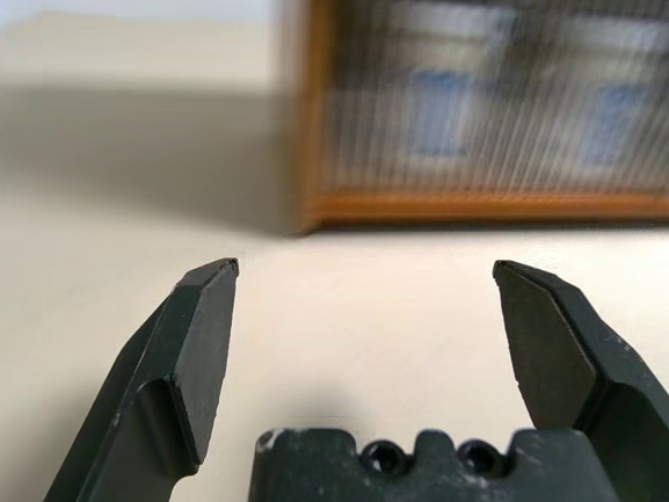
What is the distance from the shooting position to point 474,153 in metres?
0.203

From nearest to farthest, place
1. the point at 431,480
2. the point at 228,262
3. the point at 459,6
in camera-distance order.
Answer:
the point at 431,480, the point at 228,262, the point at 459,6

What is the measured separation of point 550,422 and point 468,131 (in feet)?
0.467

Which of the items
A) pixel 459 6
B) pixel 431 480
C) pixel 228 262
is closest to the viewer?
pixel 431 480

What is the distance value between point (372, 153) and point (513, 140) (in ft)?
0.205

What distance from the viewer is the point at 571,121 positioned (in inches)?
7.80

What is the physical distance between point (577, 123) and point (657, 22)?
0.044 m

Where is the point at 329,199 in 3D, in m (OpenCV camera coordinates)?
(-0.002, -0.022, 0.205)

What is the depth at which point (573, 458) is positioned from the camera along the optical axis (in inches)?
2.31

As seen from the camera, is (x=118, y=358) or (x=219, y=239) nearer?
(x=118, y=358)

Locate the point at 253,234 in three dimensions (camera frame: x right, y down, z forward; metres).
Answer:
(-0.036, -0.007, 0.206)

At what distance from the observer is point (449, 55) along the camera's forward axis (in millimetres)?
173

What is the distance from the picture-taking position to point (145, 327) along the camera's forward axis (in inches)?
2.94

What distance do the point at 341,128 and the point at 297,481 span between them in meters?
0.152

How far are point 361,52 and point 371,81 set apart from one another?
12 millimetres

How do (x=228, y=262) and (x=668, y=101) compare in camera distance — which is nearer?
(x=228, y=262)

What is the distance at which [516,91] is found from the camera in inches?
7.35

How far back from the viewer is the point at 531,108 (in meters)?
0.193

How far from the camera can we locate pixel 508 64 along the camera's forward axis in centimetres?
17.9

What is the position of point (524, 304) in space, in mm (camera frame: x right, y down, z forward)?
(39, 11, 94)

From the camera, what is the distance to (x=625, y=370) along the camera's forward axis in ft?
0.222

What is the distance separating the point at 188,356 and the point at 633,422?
0.067 metres

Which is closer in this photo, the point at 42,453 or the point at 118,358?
the point at 118,358
